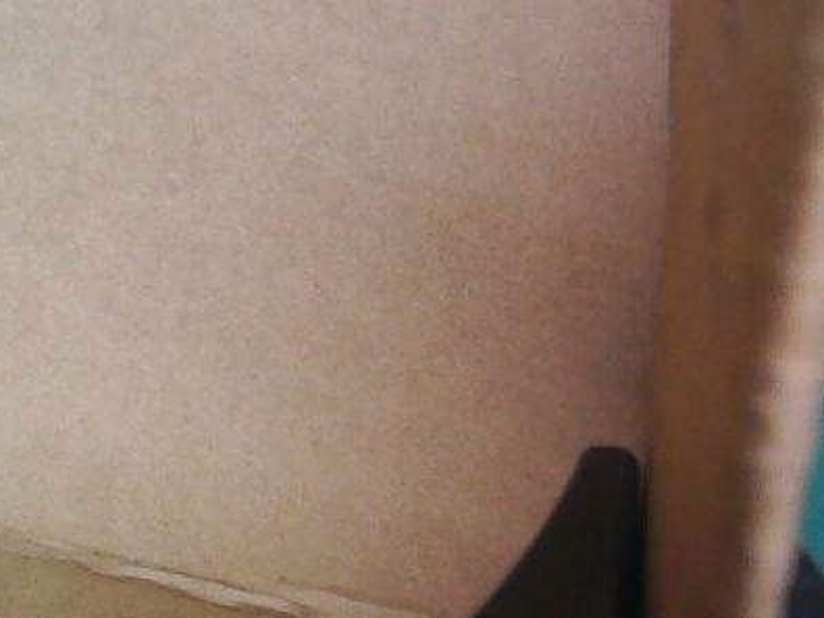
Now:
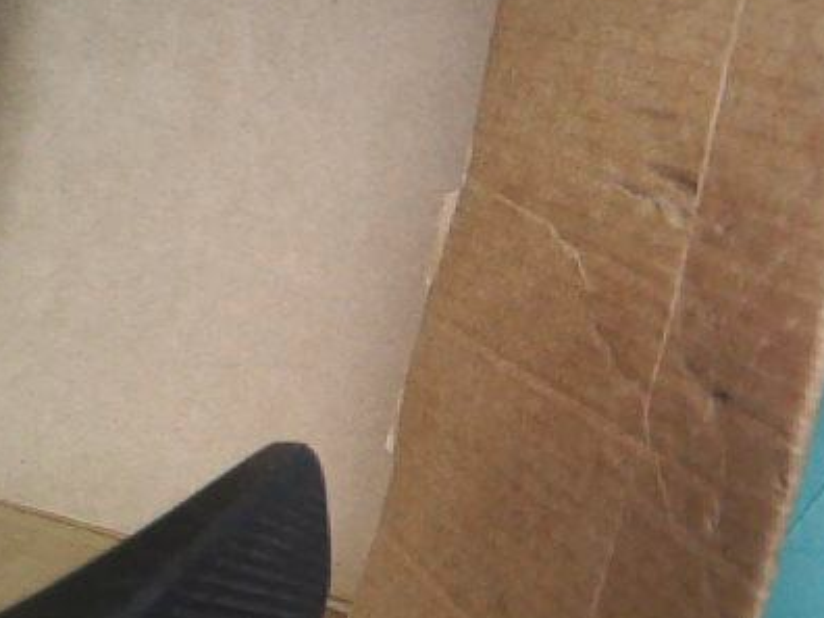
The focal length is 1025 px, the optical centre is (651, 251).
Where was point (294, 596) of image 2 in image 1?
on the gripper
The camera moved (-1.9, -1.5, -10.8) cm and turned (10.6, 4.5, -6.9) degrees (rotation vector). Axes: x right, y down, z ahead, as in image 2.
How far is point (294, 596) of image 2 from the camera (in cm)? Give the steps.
In image 1: it moves with the camera, so can't triangulate
Estimated depth ≈ 11.1 cm
